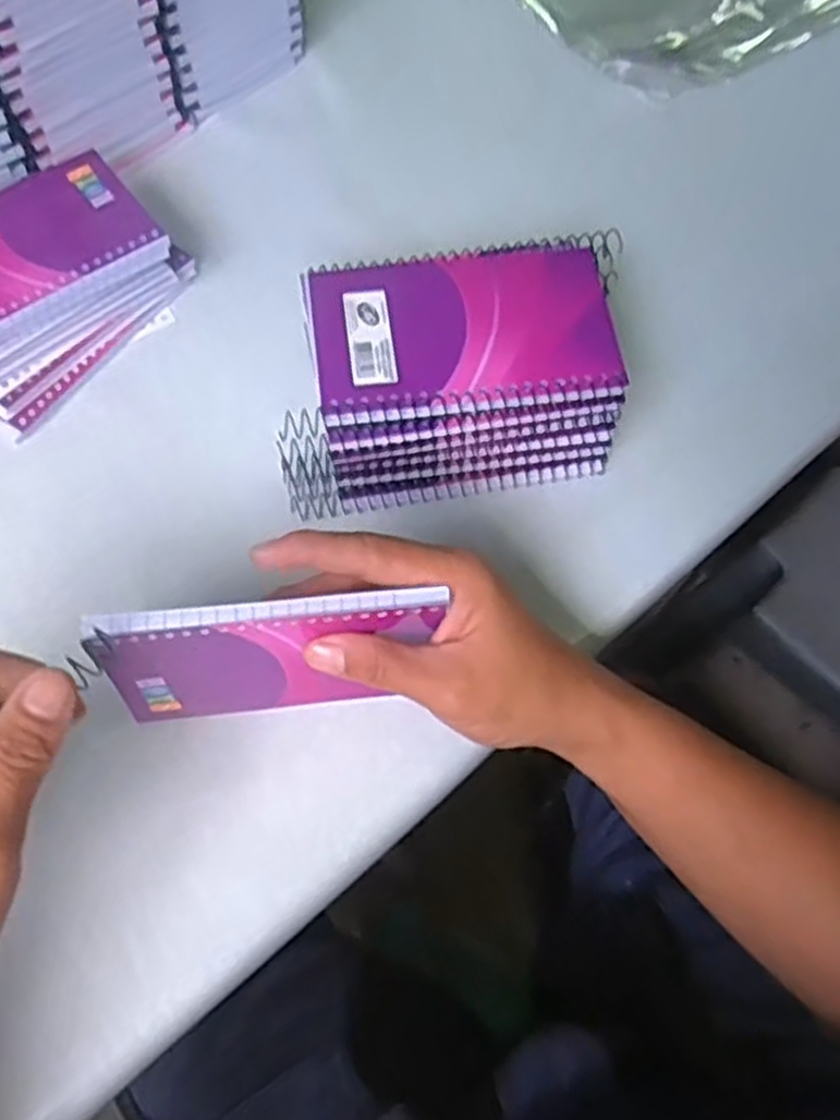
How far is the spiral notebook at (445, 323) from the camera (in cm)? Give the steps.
Endpoints: (313, 351), (611, 314)
True span: about 13.3 cm
Apparent span = sqrt((611 - 313)^2 + (351 - 314)^2) = 300 px
Focal length: about 840 px
Depth = focal length * true span / apparent span = 840 * 13.3 / 300 = 37.2 cm
